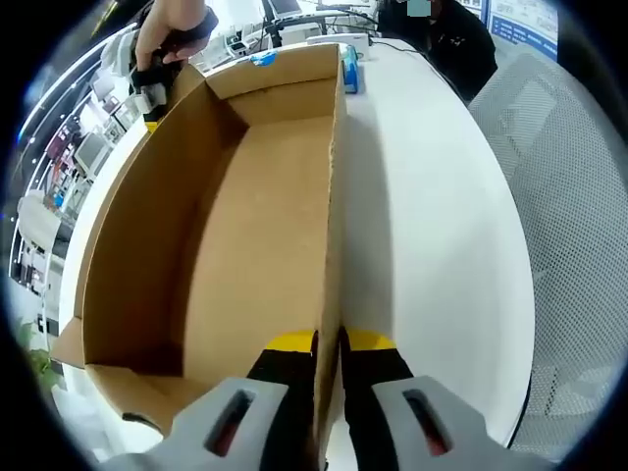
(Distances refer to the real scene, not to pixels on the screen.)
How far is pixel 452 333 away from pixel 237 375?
0.489 ft

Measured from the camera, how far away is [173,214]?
142 mm

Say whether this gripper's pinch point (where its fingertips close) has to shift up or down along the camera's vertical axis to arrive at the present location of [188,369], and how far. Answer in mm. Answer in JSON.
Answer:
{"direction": "down", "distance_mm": 55}

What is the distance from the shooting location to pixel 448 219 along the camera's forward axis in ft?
0.461

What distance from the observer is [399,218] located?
0.481 feet

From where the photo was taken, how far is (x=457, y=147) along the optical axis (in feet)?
0.557

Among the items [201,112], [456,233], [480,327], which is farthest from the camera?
[201,112]

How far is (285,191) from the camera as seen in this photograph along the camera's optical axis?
168mm

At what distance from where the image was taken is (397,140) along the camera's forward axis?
7.11 inches

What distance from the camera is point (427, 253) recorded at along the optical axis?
0.133 m

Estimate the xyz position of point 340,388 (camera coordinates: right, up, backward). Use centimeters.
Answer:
(0.9, -9.3, -10.5)

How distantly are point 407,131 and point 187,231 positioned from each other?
238 millimetres

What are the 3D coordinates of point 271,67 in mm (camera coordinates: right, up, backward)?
(-55, 173, -150)

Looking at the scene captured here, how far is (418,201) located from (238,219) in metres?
0.147

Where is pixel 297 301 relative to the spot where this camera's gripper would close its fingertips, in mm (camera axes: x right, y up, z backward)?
(-16, 9, -6)

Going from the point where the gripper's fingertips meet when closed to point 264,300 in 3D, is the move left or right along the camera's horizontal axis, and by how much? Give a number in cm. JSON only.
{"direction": "left", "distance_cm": 4.0}

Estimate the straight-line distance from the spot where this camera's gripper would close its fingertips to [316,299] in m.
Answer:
0.013

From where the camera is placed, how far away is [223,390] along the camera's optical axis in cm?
5.0

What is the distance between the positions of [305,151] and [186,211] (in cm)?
12.6

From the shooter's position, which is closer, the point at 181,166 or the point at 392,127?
the point at 181,166

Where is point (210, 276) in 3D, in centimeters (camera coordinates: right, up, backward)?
(-9.2, -3.0, -14.6)

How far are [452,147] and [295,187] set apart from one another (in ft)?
0.542

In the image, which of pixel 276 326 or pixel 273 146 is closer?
pixel 276 326

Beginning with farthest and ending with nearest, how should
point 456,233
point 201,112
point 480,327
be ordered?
point 201,112
point 456,233
point 480,327

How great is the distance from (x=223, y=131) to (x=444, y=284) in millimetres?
266

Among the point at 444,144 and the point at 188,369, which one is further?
the point at 444,144

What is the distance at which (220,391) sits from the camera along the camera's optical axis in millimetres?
49
